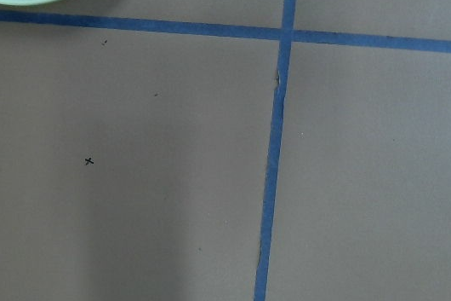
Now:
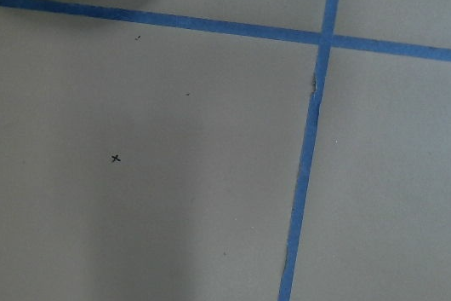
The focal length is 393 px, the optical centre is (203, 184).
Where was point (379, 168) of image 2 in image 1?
[346, 157]
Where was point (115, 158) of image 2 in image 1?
[88, 160]
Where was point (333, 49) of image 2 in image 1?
[294, 43]
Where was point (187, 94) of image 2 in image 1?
[155, 94]
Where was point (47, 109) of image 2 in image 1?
[20, 116]
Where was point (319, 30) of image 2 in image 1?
[279, 26]
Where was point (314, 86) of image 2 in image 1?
[277, 80]
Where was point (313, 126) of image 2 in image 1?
[279, 120]
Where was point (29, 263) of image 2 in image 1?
[10, 267]
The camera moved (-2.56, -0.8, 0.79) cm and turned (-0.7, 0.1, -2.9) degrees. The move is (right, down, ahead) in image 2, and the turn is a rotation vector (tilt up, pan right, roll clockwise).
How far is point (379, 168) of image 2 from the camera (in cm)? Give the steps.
In image 1: (346, 157)
Lens distortion: small
Without the rotation = (346, 157) rotated by (0.7, -0.1, 2.9) degrees = (347, 159)
Disparity in x = 347 - 379 = -32 px
Pixels from centre = 347 - 203 = 144 px
Depth = (focal length * move right - pixels from centre * move ahead) / disparity = (393 * (-2.56) - 144 * 0.79) / (-32) = (-1006.08 - 113.76) / (-32) = -1119.84 / (-32) = 35.0 cm
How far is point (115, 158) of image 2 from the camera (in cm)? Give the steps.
In image 1: (88, 160)
Lens distortion: small
Without the rotation = (88, 160) rotated by (0.7, -0.1, 2.9) degrees = (89, 149)
Disparity in x = 89 - 115 = -26 px
Pixels from centre = 89 - 203 = -114 px
Depth = (focal length * move right - pixels from centre * move ahead) / disparity = (393 * (-2.56) - (-114) * 0.79) / (-26) = (-1006.08 - (-90.06)) / (-26) = -916.02 / (-26) = 35.2 cm
